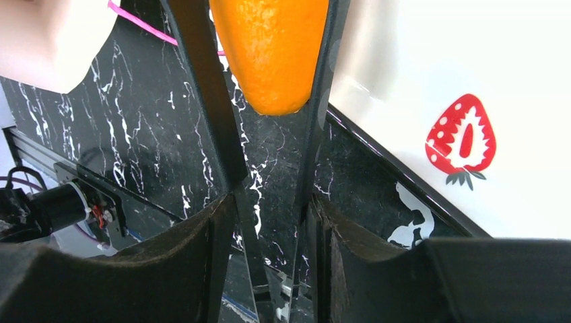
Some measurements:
With the spot at pixel [555, 134] set to zero depth, the spot at pixel [161, 77] sits at 14.0 centimeters.
The spot at pixel [448, 199] has a depth from the camera of 15.1 centimeters.
Seen from the camera, the spot at pixel [374, 33] lies at a depth of 14.8 centimeters.
Along the camera's viewing axis, the spot at pixel [481, 14] is 12.3 centimeters out.
Looking through the camera, the spot at pixel [490, 81] is about 12.8 centimeters away.
